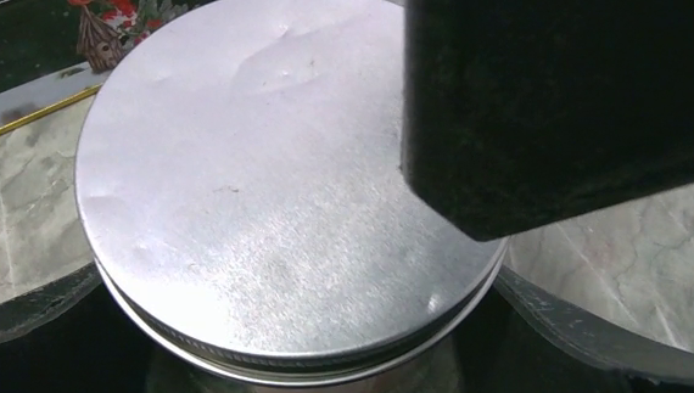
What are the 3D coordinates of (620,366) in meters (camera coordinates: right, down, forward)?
(0.033, 0.021, 0.064)

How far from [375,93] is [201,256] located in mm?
44

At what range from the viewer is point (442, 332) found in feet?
0.281

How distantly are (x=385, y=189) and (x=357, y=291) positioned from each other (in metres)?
0.019

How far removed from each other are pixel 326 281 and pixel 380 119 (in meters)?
0.033

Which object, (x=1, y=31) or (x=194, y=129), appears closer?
(x=194, y=129)

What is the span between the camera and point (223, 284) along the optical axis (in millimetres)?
81

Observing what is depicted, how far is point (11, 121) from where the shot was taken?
174 mm

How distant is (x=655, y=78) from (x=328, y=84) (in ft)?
0.233

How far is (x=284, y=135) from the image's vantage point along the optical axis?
0.095 m

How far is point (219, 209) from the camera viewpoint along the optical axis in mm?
88

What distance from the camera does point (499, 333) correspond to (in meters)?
0.105

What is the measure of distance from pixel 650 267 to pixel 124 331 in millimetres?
145

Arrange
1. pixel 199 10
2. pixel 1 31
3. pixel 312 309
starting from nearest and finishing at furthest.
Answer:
pixel 312 309
pixel 199 10
pixel 1 31

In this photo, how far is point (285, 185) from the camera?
90 mm

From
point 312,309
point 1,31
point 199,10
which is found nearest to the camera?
point 312,309

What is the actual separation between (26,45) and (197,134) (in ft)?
0.334

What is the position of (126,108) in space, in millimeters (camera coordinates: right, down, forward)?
(-42, -17, 97)

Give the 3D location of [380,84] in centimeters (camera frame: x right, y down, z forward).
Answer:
(0.6, -2.2, 10.2)

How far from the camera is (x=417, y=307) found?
8.1 centimetres

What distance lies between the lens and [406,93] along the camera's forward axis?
0.149 ft

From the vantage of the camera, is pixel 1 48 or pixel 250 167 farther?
pixel 1 48
